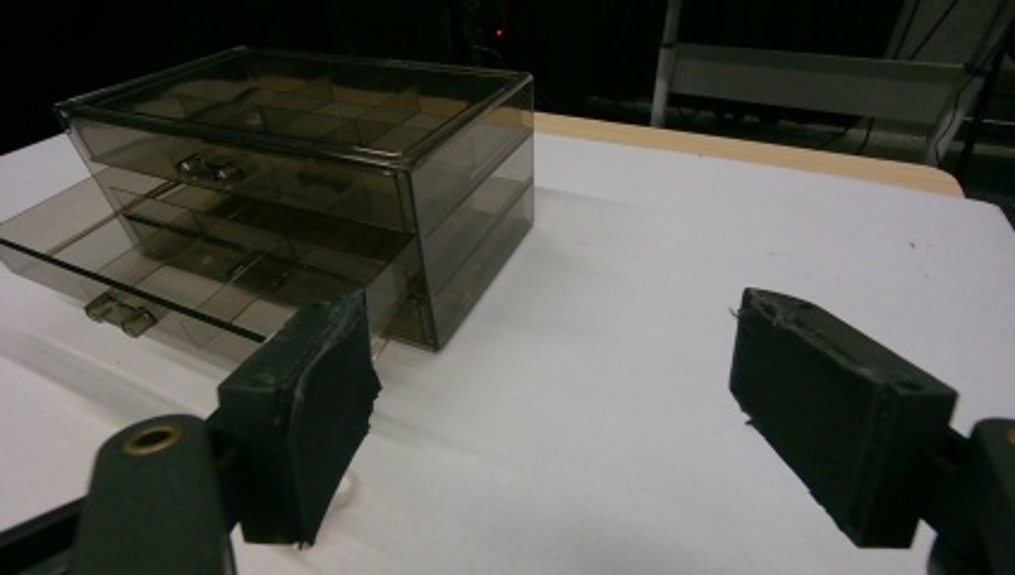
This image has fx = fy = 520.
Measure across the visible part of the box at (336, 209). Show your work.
True size ≈ 27.1 cm
Endpoints: (69, 186), (529, 227)
Apparent size = √((529 - 69)² + (227 - 186)²) = 462 px
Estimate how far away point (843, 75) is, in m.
1.409
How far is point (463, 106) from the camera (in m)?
0.314
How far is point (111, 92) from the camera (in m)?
0.297
